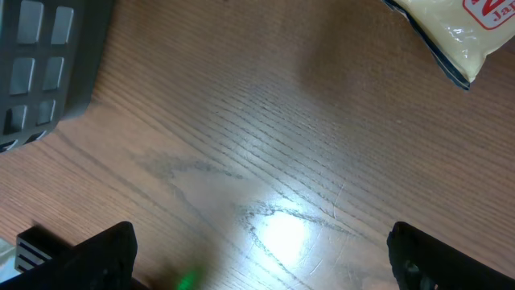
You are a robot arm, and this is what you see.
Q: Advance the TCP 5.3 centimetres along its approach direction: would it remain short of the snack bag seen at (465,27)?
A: yep
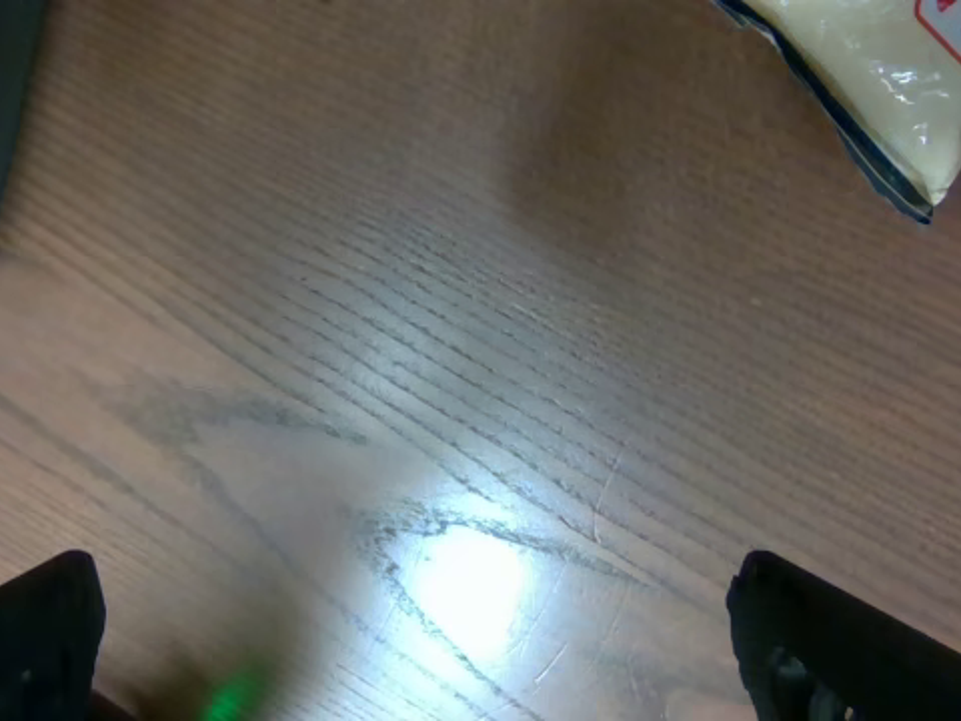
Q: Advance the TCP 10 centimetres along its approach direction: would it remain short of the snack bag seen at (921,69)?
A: nope
